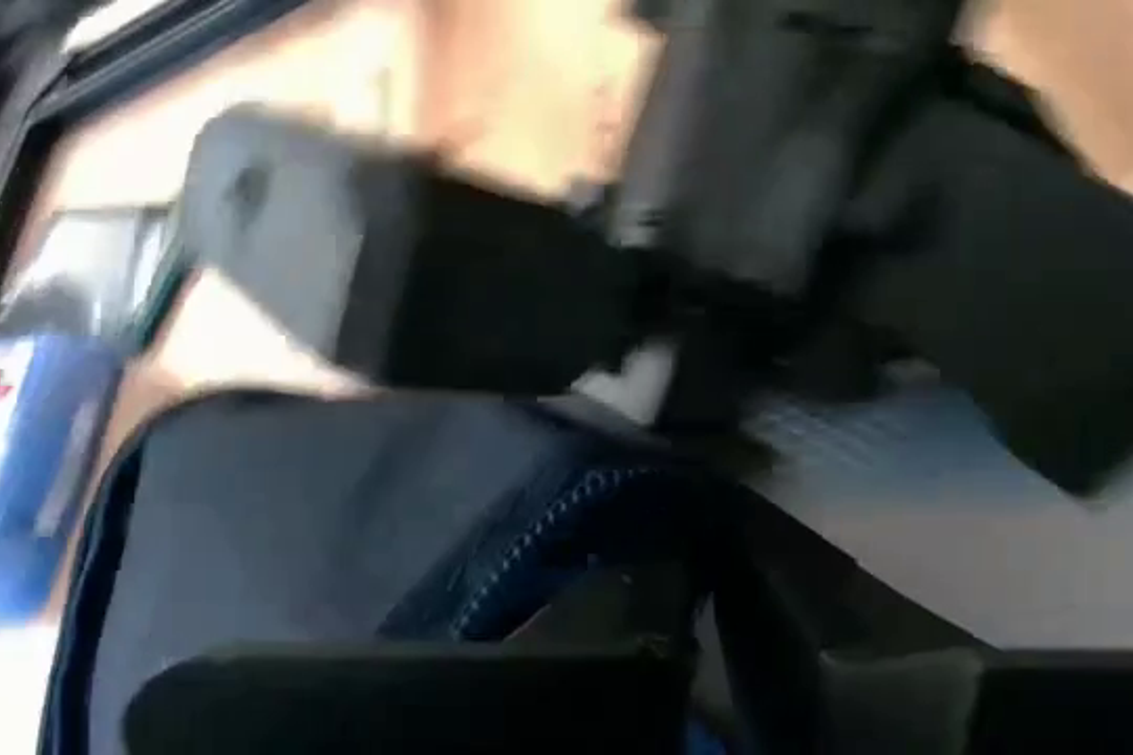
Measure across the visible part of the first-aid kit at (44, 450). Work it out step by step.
Actual size ≈ 14.9 cm
Edge pixels: (44, 336), (44, 607)
Size in the image = 607 - 336 = 271 px
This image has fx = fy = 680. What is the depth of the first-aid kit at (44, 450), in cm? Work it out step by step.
Distance from the camera = focal length × actual size / size in the image = 680 × 14.9 / 271 = 37.4 cm
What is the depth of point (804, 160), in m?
0.11
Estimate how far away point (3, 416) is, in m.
0.36
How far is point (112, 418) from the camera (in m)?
0.40
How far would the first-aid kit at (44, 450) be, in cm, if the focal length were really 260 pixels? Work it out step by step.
Distance from the camera = focal length × actual size / size in the image = 260 × 14.9 / 271 = 14.3 cm
